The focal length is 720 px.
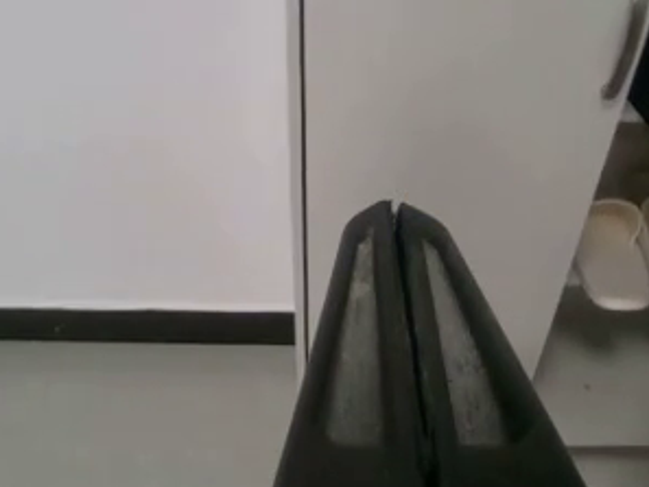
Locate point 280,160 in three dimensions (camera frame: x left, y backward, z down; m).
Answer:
(0.054, -0.882, -0.101)

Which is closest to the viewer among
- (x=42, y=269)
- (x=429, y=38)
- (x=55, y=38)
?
(x=429, y=38)

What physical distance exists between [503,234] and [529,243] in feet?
0.089

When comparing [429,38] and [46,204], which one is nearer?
[429,38]

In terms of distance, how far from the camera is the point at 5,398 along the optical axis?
3.381 ft

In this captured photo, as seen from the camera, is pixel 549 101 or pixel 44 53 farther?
pixel 44 53

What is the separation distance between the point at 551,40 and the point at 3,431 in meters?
0.878

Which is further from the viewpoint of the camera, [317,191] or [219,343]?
[219,343]

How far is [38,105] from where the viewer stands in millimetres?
843

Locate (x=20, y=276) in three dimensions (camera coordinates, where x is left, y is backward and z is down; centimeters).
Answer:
(43.1, -102.3, 4.7)

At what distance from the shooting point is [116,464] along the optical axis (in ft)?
3.144

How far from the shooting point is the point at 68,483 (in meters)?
0.937

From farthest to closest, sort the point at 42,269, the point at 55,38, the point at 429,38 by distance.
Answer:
the point at 42,269
the point at 55,38
the point at 429,38

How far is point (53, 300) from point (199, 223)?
0.896 ft

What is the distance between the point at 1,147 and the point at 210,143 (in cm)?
25.6

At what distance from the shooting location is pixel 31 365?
1070 mm

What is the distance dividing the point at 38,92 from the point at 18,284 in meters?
0.328

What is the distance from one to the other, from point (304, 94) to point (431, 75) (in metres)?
0.090

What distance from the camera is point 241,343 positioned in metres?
1.100

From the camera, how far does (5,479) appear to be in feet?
3.092

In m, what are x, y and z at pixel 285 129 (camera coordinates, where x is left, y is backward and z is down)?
(0.048, -0.863, -0.136)

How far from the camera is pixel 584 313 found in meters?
0.987

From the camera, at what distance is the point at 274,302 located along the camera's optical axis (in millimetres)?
1056
